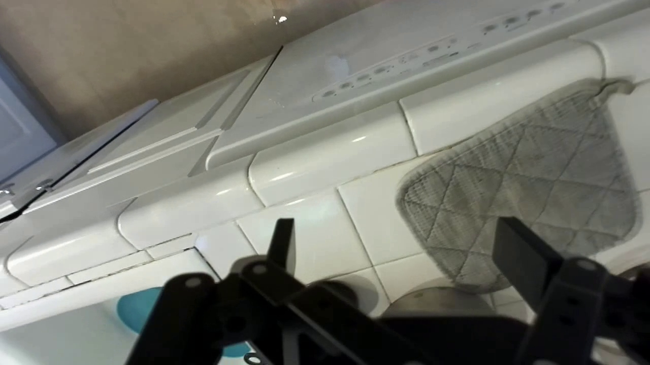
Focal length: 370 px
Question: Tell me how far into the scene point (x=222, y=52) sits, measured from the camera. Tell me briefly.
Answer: In this image, the depth of point (x=222, y=52) is roughly 1.188m.

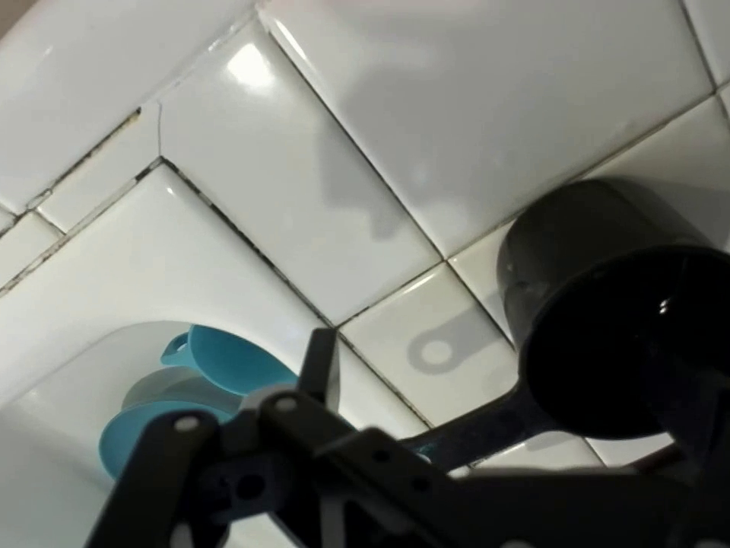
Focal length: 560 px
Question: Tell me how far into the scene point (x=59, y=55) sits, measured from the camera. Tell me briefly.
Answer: In this image, the depth of point (x=59, y=55) is roughly 0.182m.

